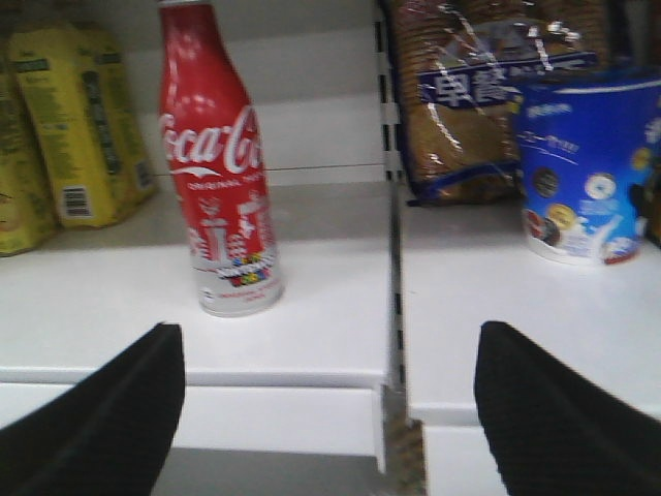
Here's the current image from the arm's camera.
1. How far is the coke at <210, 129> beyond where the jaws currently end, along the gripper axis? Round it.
approximately 0.16 m
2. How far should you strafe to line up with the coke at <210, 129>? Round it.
0.06 m left
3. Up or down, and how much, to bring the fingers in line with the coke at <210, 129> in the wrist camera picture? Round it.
0.03 m up
